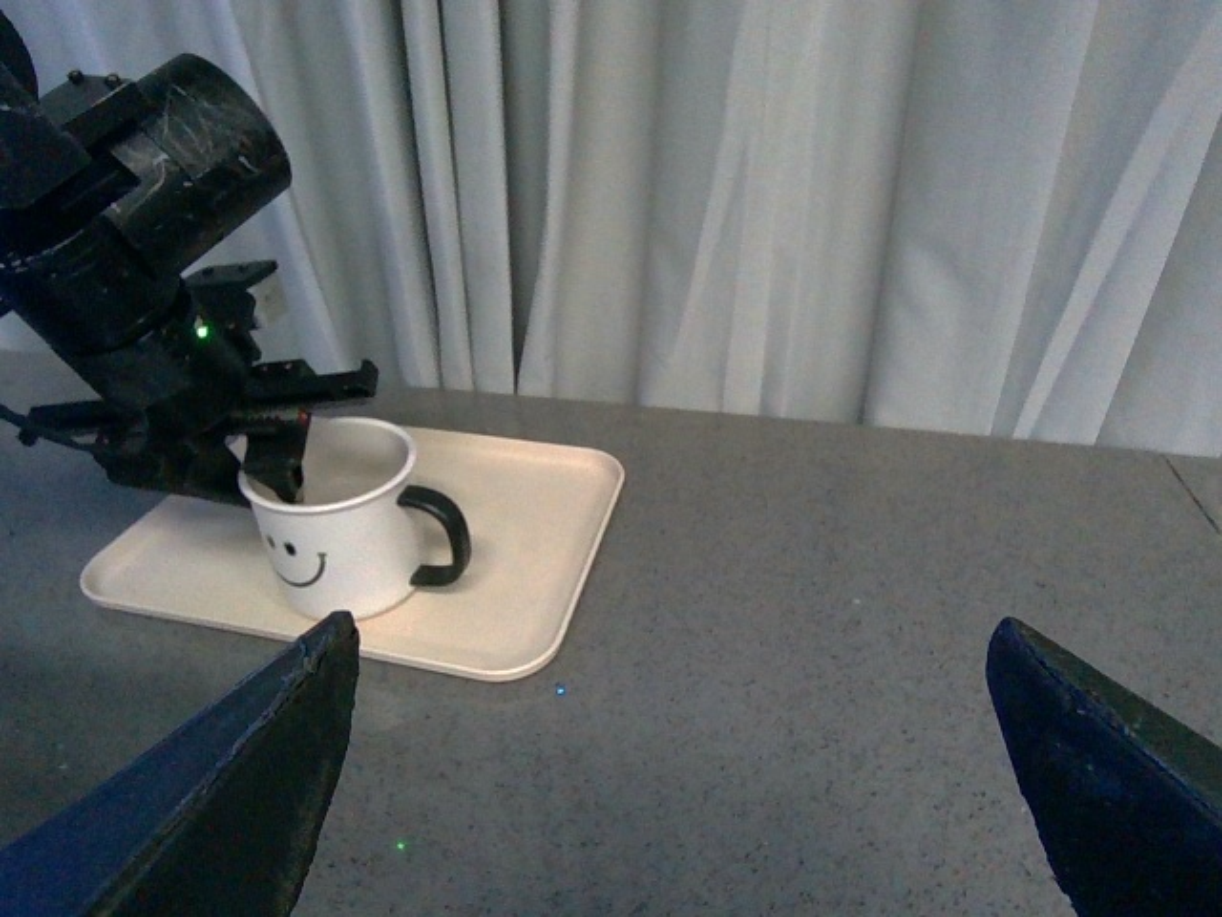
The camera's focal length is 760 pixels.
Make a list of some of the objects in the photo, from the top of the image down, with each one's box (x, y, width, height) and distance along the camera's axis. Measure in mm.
- white curtain: [6, 0, 1216, 455]; 506 mm
- beige tray: [80, 428, 544, 254]; 537 mm

